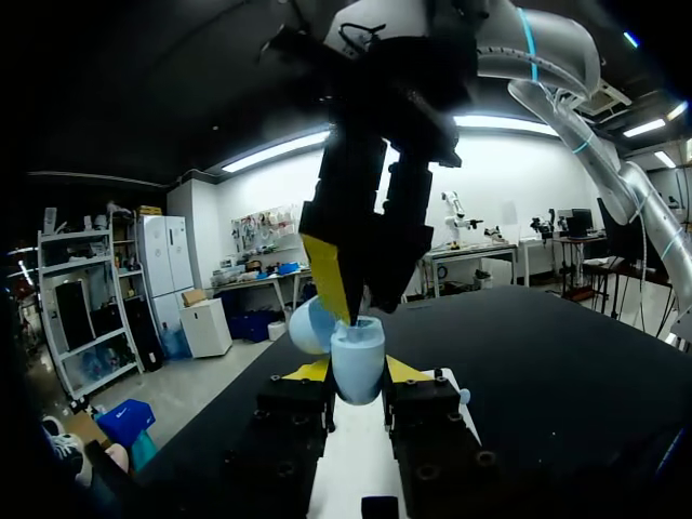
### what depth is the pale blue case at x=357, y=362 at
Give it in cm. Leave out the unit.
8.8

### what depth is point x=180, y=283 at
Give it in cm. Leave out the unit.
247.7

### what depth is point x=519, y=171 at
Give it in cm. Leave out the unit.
260.1

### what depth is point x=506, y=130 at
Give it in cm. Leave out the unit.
247.1

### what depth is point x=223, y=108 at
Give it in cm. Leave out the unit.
213.3

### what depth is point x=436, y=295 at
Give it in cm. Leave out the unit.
230.5

